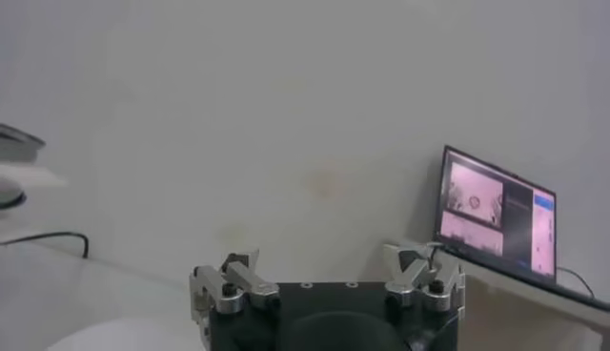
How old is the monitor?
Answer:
The photo can't show how old the monitor is.
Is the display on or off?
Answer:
Switched on
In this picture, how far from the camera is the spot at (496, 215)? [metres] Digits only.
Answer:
0.753
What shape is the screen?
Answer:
The screen is rectangular.
